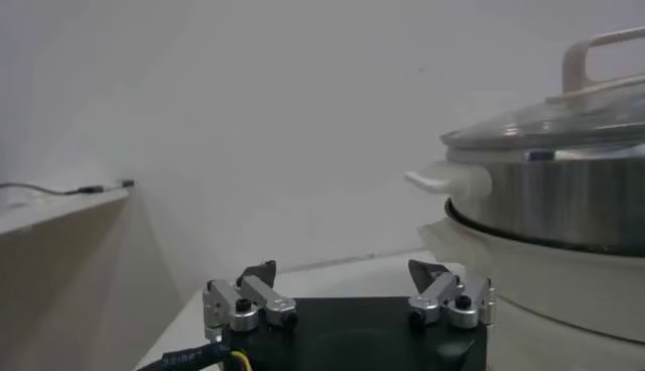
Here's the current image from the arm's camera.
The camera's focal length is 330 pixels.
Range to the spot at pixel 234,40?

Close to 0.565 metres.

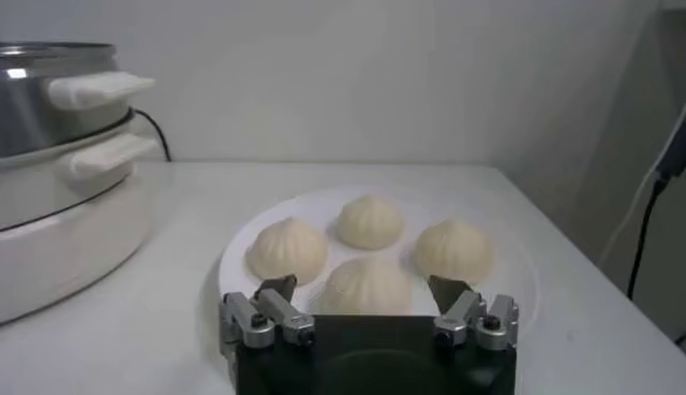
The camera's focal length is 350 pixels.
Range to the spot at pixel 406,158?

Close to 0.646 metres.

